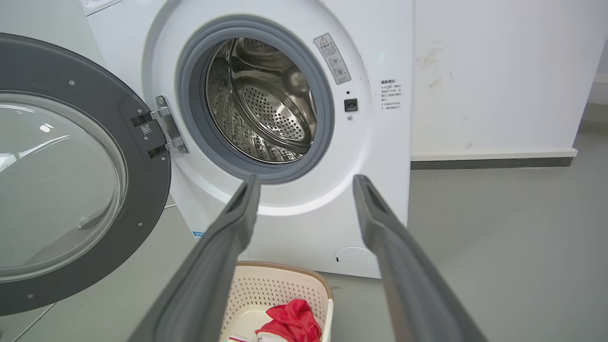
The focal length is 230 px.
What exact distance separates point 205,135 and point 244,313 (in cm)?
47.5

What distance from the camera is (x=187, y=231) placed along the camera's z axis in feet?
3.20

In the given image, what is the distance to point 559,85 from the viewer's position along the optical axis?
2.485 ft

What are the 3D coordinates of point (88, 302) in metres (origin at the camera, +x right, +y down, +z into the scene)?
(-0.705, 0.444, 0.744)

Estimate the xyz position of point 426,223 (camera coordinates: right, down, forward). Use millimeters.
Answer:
(423, 182, 783)

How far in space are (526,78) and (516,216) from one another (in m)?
0.48

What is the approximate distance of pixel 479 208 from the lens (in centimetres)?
79.2

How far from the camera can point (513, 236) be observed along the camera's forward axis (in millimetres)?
667

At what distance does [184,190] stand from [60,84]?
0.34 m

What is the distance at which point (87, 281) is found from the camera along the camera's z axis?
1.523 feet

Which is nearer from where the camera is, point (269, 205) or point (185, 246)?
point (269, 205)

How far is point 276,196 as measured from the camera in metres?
0.58

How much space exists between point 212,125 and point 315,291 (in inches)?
18.70

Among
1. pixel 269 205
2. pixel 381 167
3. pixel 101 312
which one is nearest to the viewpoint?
pixel 381 167

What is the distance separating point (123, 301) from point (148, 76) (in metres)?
0.71

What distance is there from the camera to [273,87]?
84.2cm

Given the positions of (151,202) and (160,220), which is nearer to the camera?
(151,202)

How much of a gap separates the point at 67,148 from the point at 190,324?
525 millimetres

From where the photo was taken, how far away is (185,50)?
450 millimetres

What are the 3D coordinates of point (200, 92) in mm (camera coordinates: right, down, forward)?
(-233, -178, 539)

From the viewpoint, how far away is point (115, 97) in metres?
0.44

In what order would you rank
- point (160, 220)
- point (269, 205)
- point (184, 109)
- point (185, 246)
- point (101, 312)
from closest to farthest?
point (184, 109)
point (269, 205)
point (101, 312)
point (185, 246)
point (160, 220)

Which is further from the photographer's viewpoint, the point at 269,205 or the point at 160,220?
the point at 160,220
